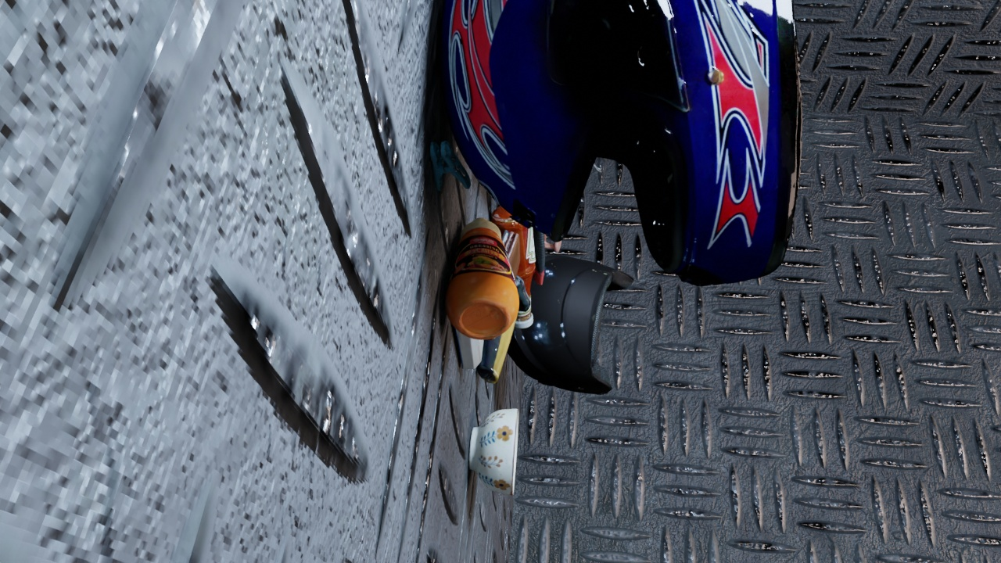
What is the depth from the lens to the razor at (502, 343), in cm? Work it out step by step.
Edges: (523, 280), (479, 376)
Physical span parallel to the image plane ~ 14.9 cm
Span in the image = sqrt((523 - 479)**2 + (376 - 280)**2) = 106 px
Focal length ~ 720 px
Distance from the camera = focal length * physical span / span in the image = 720 * 14.9 / 106 = 101.2 cm
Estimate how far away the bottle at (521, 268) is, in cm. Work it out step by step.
Edges: (501, 207), (528, 328)
Physical span parallel to the image plane ~ 18.7 cm
Span in the image = sqrt((528 - 501)**2 + (328 - 207)**2) = 124 px
Distance from the camera = focal length * physical span / span in the image = 720 * 18.7 / 124 = 108.6 cm
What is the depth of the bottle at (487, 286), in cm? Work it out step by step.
Edges: (466, 224), (495, 337)
Physical span parallel to the image plane ~ 11.1 cm
Span in the image = sqrt((495 - 466)**2 + (337 - 224)**2) = 117 px
Distance from the camera = focal length * physical span / span in the image = 720 * 11.1 / 117 = 68.3 cm
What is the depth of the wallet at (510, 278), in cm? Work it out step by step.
Edges: (519, 231), (502, 342)
Physical span parallel to the image plane ~ 14.5 cm
Span in the image = sqrt((519 - 502)**2 + (342 - 231)**2) = 112 px
Distance from the camera = focal length * physical span / span in the image = 720 * 14.5 / 112 = 93.2 cm
